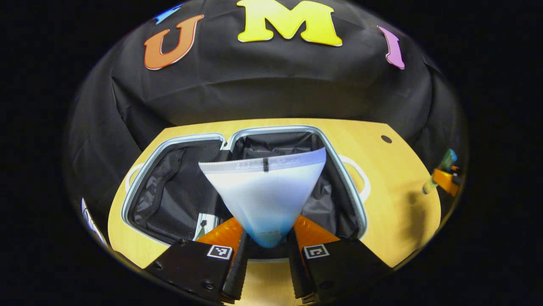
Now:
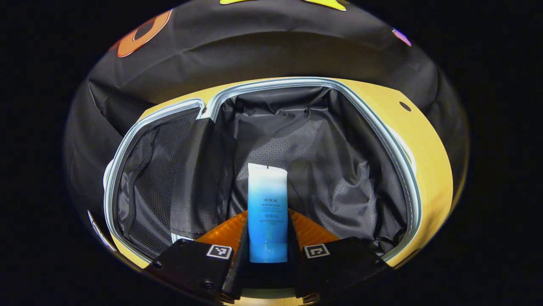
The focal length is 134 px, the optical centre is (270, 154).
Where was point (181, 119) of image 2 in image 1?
[205, 146]
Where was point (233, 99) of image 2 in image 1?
[244, 138]
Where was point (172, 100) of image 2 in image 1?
[191, 125]
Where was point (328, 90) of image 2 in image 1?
[310, 134]
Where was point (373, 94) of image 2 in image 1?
[354, 132]
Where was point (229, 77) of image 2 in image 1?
[241, 114]
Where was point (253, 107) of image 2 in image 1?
[256, 145]
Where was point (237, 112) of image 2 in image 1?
[245, 147]
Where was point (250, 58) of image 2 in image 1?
[258, 101]
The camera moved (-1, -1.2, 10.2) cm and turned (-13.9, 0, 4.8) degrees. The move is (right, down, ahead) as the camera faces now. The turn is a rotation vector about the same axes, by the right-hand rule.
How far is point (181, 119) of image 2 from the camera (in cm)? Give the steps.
Match in image 1: (205, 146)
Lens distortion: too large to triangulate
Depth ≈ 19.1 cm
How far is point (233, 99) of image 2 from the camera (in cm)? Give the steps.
Match in image 1: (244, 138)
Lens distortion: too large to triangulate
Depth ≈ 20.0 cm
